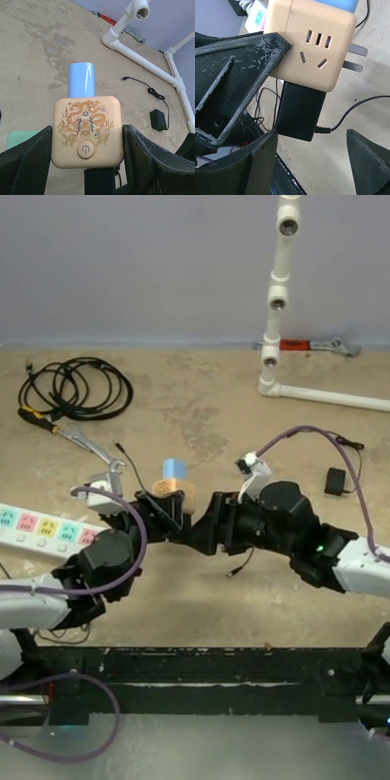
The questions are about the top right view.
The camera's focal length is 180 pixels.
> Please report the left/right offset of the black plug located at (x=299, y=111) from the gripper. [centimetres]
left 1.0cm
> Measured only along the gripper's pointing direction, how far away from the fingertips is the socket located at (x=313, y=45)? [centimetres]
2.0cm
